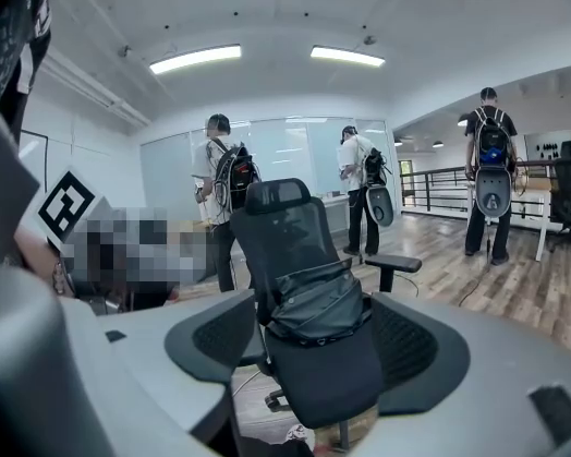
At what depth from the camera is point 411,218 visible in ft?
9.75

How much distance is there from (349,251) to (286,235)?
1.50m

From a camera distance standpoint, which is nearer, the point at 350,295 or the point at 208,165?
the point at 350,295

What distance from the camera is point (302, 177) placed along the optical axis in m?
3.08

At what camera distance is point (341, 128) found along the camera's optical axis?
9.840 ft

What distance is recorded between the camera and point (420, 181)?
300.6cm

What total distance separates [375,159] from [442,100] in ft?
7.74

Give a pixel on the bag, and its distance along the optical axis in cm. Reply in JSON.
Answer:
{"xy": [318, 307], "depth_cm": 58.3}

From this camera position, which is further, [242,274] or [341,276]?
[242,274]

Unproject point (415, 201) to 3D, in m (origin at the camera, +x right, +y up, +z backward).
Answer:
(3.118, 0.592, -3.187)

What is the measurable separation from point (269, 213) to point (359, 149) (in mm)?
1489

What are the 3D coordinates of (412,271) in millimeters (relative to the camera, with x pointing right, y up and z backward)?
(442, -165, -480)

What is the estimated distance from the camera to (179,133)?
8.505 feet

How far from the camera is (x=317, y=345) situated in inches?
20.71

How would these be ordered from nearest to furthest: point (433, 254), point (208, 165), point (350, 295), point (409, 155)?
1. point (350, 295)
2. point (208, 165)
3. point (433, 254)
4. point (409, 155)

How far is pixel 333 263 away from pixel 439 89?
3.80 metres

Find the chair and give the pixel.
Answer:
(325, 379)

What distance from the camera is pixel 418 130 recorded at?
2.85 metres

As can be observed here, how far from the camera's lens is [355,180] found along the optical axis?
5.877ft
